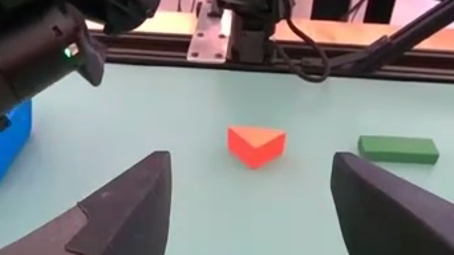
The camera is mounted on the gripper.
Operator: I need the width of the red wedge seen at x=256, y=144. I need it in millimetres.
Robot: about 40mm
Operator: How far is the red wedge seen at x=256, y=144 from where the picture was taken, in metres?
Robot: about 0.421m
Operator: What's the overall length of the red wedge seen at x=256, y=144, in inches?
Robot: about 2.2in
